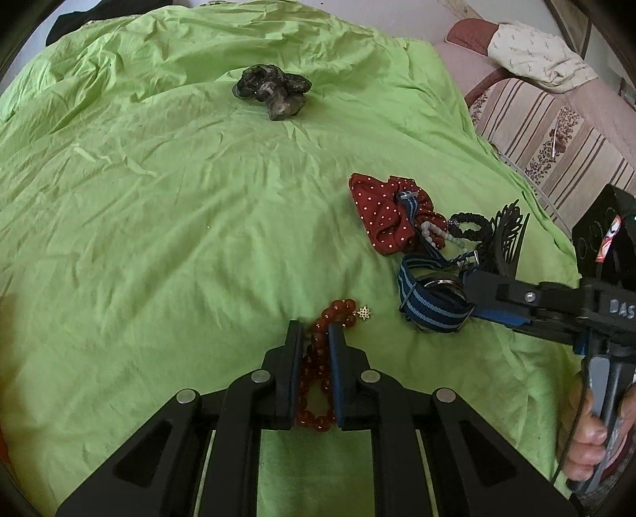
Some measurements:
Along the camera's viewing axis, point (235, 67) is 26.7 cm out.
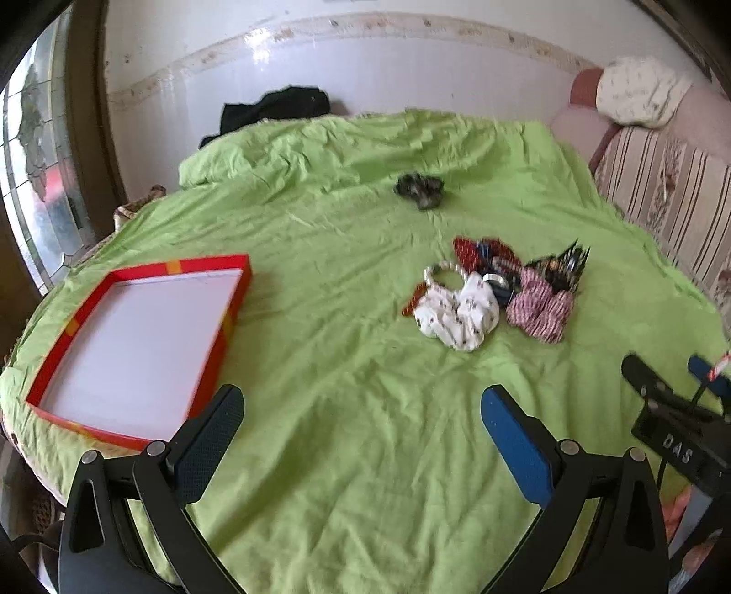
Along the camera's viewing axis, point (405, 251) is 38.1 cm out.
